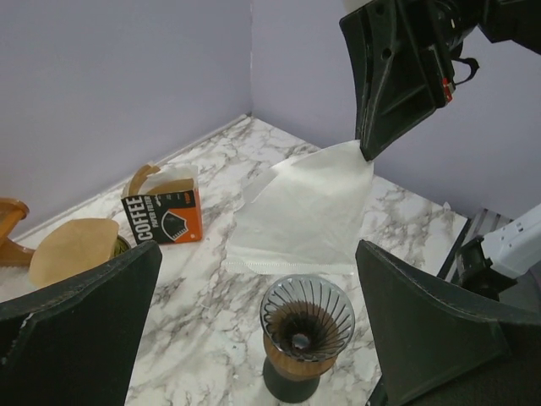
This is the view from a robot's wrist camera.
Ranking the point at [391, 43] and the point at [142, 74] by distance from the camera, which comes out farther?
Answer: the point at [142, 74]
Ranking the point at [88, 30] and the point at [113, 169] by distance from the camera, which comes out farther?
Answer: the point at [113, 169]
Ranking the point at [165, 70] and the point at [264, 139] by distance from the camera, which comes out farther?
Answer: the point at [264, 139]
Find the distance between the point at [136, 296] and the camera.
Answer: 123 mm
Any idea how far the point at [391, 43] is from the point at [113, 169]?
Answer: 737 mm
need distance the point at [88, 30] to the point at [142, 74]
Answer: 145 mm
